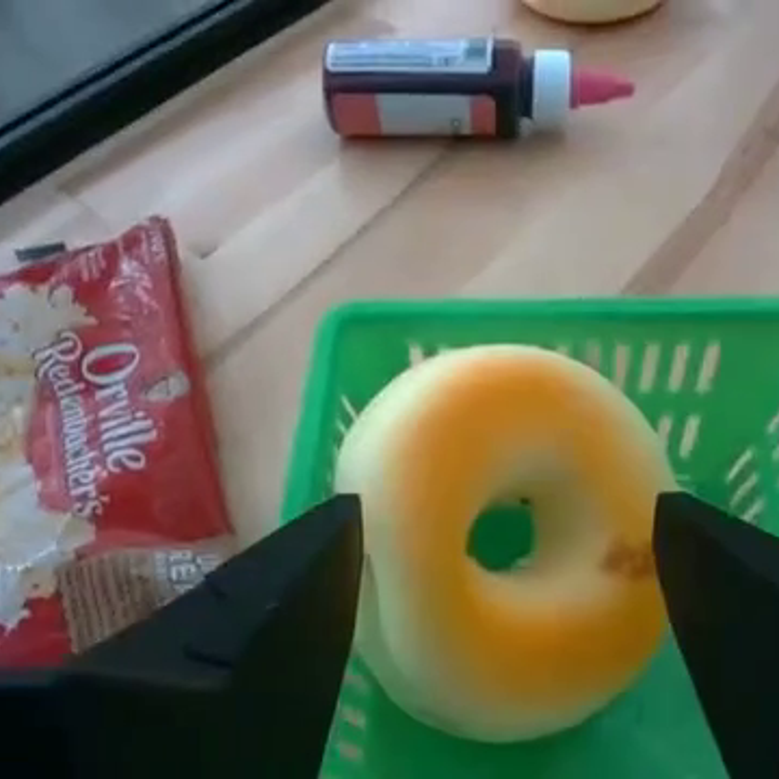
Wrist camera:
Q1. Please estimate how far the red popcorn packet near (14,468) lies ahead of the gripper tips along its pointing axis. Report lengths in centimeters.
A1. 7.3 cm.

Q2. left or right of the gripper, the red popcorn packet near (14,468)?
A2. Left.

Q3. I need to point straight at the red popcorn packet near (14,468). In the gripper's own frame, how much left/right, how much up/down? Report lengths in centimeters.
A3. 12.8 cm left and 2.7 cm down.

